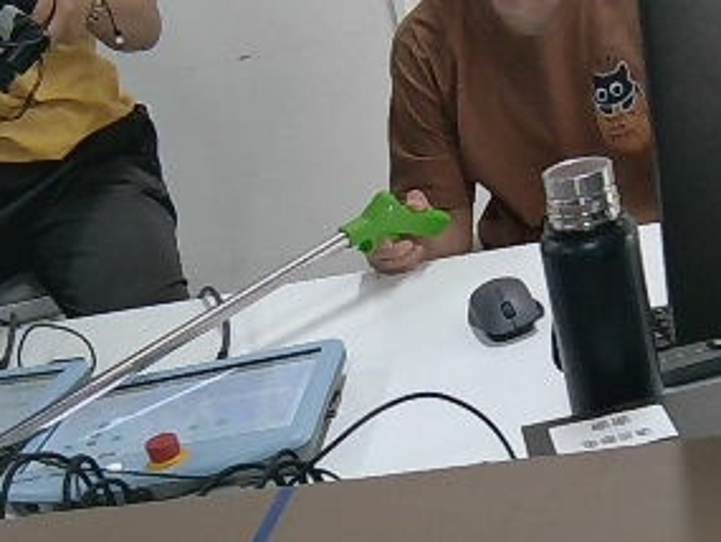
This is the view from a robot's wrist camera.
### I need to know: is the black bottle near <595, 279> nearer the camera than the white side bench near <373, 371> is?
Yep.

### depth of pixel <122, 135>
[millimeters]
1900mm.

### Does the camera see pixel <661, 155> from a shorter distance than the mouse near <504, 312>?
Yep.

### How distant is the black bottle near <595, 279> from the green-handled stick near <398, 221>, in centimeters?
54.6cm.

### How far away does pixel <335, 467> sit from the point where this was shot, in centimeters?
97.9cm.

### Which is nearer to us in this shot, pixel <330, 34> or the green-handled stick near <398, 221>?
The green-handled stick near <398, 221>.

